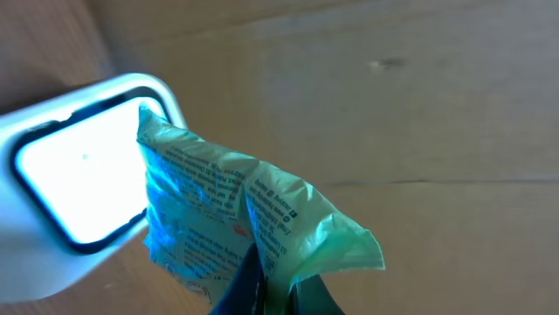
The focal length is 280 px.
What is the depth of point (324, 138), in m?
0.246
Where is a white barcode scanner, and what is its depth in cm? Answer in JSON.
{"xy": [74, 199], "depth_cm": 14.2}
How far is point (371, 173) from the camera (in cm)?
24.9
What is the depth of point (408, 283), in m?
0.288
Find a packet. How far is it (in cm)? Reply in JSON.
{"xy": [230, 202], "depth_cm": 9.2}
